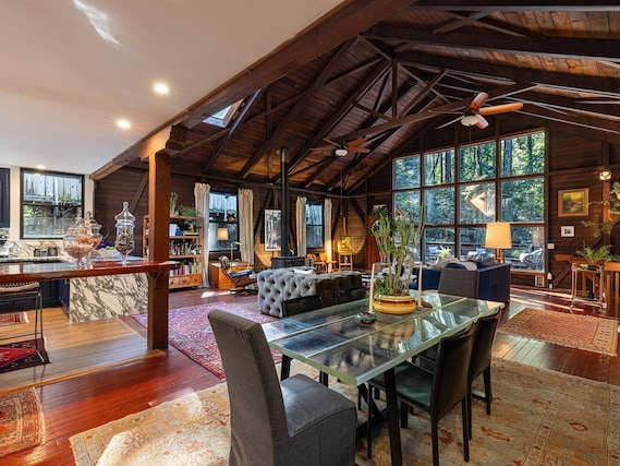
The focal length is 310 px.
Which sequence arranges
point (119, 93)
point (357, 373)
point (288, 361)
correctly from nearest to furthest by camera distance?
point (357, 373)
point (288, 361)
point (119, 93)

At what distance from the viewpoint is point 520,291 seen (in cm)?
695

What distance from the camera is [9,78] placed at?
8.16 ft

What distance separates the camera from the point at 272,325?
81.7 inches

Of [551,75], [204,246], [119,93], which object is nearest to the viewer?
[119,93]

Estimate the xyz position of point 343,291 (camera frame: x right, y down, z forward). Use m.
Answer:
(0.31, 0.54, 2.83)

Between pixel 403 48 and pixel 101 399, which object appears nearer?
pixel 101 399

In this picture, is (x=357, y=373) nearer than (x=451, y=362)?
Yes

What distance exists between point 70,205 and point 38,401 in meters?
4.98

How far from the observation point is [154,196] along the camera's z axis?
3.53m

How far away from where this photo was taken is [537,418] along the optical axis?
84.8 inches

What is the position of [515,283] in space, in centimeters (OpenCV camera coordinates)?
(516, 126, 759)

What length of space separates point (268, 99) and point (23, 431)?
6130 millimetres

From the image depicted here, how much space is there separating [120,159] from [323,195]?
6.79 metres

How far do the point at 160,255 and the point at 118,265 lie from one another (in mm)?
508

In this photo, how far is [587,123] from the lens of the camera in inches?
219

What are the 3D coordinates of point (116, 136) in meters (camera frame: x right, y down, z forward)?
(-2.39, -1.19, 3.98)

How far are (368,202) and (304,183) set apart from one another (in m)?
2.43

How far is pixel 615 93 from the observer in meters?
3.63

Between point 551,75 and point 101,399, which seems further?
point 551,75

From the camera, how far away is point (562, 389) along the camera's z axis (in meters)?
2.56

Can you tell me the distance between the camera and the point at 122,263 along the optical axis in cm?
326

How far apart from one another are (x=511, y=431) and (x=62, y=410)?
10.5 feet
